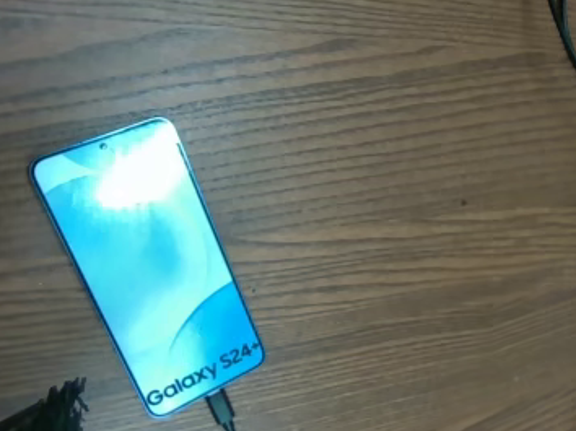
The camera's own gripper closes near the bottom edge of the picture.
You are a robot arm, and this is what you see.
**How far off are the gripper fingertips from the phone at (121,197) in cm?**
22.5 cm.

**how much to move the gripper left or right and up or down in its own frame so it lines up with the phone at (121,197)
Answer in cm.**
Left: 11.5 cm, then down: 3.1 cm.

